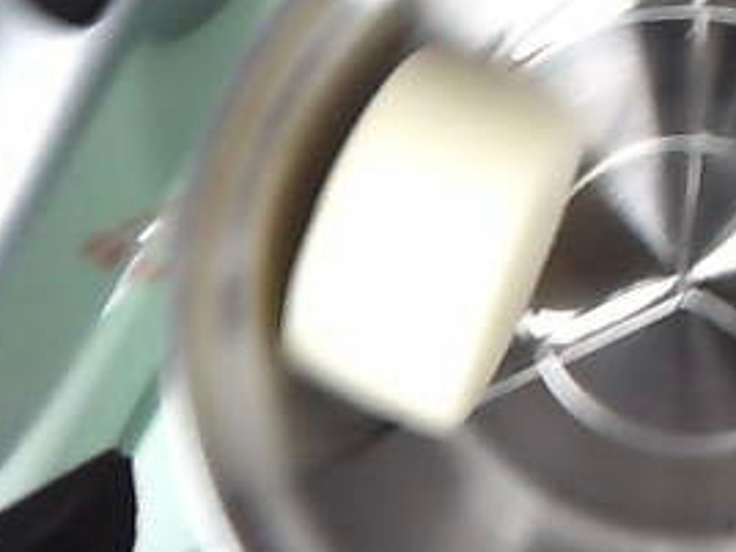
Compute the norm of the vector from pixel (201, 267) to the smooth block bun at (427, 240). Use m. 0.034 m.
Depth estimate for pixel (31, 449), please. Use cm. 25.8 cm.
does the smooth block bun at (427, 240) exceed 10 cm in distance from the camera Yes.
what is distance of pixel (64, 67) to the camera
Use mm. 204 mm.
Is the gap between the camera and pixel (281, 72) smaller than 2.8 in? No.
